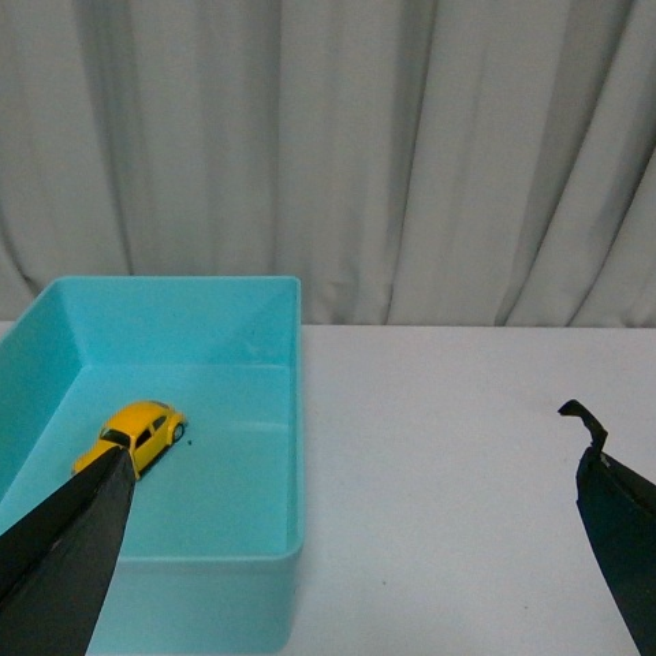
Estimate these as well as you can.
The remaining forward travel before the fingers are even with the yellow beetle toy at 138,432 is 24cm.
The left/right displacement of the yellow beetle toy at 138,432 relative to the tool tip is 13cm left.
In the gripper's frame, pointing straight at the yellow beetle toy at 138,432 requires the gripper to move down.
